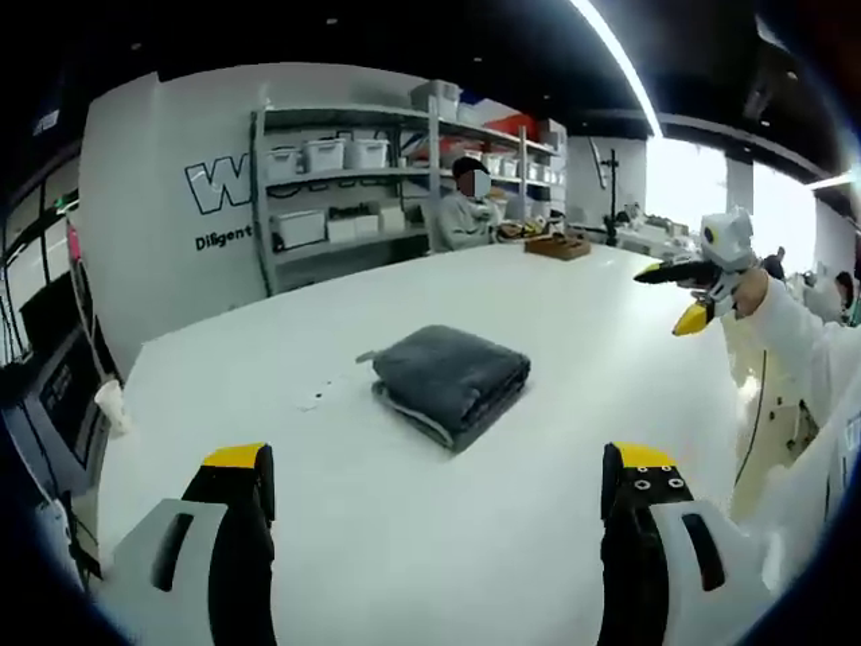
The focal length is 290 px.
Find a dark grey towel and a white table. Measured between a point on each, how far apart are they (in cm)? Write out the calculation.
Dark grey towel: pixel (451, 381), depth ≈ 35.0 cm
White table: pixel (404, 525), depth ≈ 22.8 cm
Offset in the image plane ≈ 13.5 cm
Depth offset = 35.0 - 22.8 = 12.2 cm
Distance = √(offset in the image plane² + depth offset²) = √(13.5² + 12.2²) = 18.2 cm
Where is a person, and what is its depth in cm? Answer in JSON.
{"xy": [464, 209], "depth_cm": 165.0}
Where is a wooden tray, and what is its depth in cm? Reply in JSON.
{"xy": [557, 245], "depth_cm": 123.1}
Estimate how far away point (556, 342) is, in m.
0.538
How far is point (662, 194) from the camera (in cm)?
383.2
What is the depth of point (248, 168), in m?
1.760
